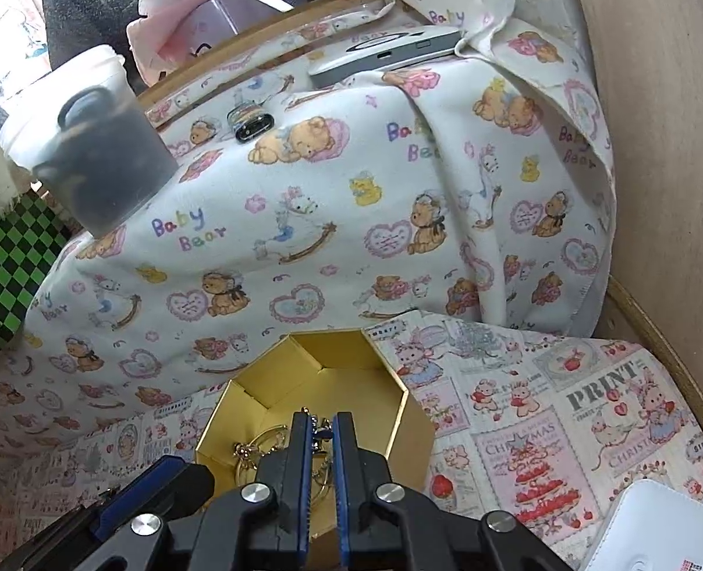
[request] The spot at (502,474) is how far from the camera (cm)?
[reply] 15.2 cm
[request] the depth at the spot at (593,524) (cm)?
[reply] 11.5 cm
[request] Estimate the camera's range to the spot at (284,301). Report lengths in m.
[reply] 0.228 m
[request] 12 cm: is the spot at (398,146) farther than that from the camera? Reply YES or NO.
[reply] YES
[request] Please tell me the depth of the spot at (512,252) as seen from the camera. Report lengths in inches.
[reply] 9.1 in
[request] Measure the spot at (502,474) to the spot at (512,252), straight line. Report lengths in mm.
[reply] 145 mm
